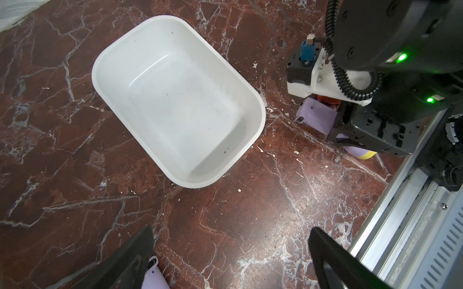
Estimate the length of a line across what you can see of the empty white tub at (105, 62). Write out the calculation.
Real size ≈ 16.8 cm
Edge pixels: (134, 137), (226, 60)
Apparent size = √((226 - 134)² + (137 - 60)²) = 120 px
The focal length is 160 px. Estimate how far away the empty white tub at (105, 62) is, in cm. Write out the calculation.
Depth = focal length · real size / apparent size = 160 · 16.8 / 120 = 22.4 cm
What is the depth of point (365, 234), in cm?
25.9
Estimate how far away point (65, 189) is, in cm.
25.7
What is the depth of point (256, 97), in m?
0.234
